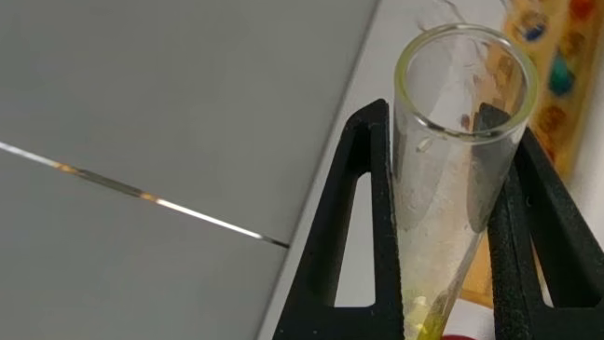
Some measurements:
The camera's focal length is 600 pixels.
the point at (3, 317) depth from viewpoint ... 36.0 centimeters.
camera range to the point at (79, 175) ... 37.6 centimeters.
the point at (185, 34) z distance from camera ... 40.6 centimeters.
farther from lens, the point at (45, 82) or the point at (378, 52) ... The point at (378, 52).
